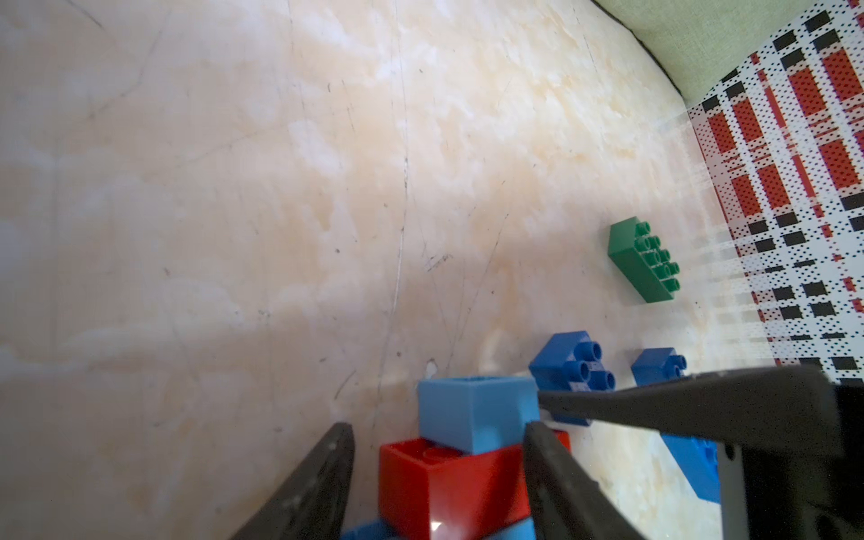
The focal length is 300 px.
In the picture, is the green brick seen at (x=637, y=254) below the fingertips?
no
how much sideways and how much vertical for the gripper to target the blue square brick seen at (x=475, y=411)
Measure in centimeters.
1.2 cm to the right / 0.9 cm up
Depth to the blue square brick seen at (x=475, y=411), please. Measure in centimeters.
9.3 cm
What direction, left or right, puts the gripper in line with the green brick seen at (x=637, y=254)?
right
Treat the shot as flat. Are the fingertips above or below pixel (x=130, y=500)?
above
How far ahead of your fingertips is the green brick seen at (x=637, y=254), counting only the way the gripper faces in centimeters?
14.1 cm
